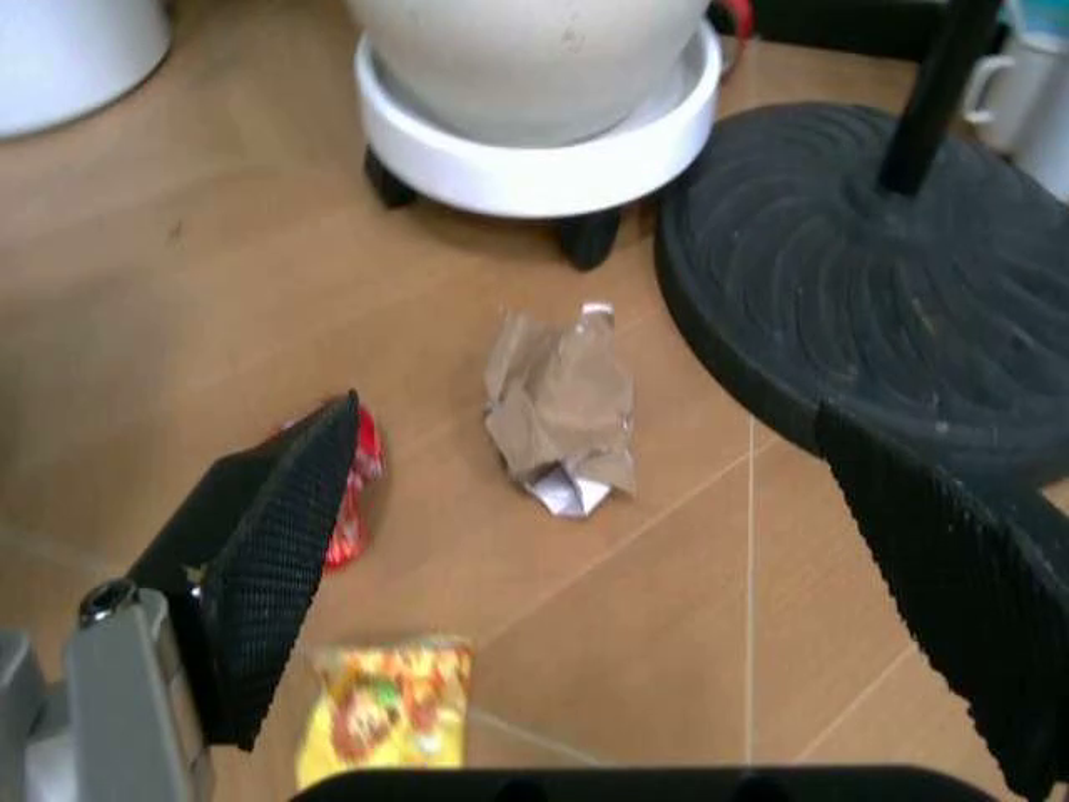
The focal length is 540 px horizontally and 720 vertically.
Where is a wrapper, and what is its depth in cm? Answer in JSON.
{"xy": [385, 710], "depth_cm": 31.7}
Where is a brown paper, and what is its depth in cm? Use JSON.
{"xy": [563, 410], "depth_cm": 39.0}
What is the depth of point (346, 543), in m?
0.38
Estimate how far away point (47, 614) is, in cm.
37.7
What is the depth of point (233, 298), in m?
0.55
